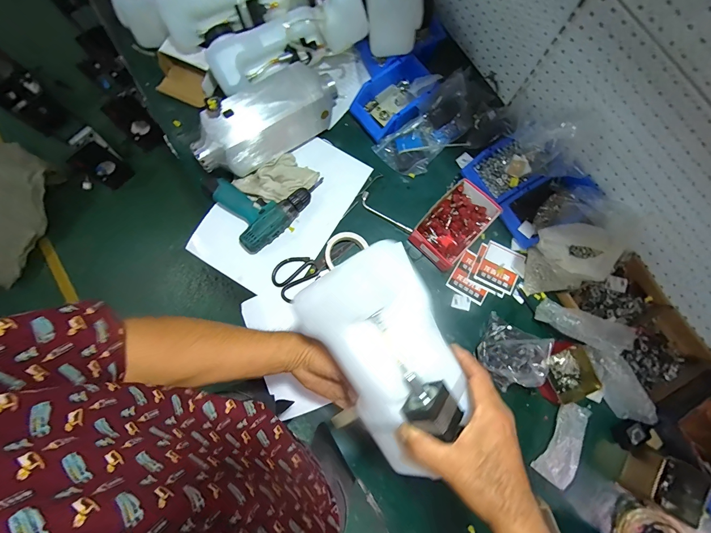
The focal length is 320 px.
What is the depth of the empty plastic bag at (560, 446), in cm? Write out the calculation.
Edges: (586, 407), (548, 481)
Physical size ≈ 16.8 cm
Apparent size = √((586 − 548)² + (481 − 407)²) = 83 px
Distance = focal length × physical size ÷ apparent size = 320 × 16.8 ÷ 83 = 64.8 cm
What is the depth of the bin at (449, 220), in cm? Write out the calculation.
Edges: (483, 191), (424, 255)
Physical size ≈ 19.3 cm
Apparent size = √((483 − 424)² + (255 − 191)²) = 87 px
Distance = focal length × physical size ÷ apparent size = 320 × 19.3 ÷ 87 = 71.0 cm
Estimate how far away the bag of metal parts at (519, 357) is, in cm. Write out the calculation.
Edges: (476, 346), (546, 378)
Physical size ≈ 15.5 cm
Apparent size = √((546 − 476)² + (378 − 346)²) = 77 px
Distance = focal length × physical size ÷ apparent size = 320 × 15.5 ÷ 77 = 64.4 cm
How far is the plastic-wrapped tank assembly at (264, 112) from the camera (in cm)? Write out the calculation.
Edges: (192, 153), (337, 91)
Physical size ≈ 35.0 cm
Apparent size = √((337 − 192)² + (153 − 91)²) = 158 px
Distance = focal length × physical size ÷ apparent size = 320 × 35.0 ÷ 158 = 70.9 cm
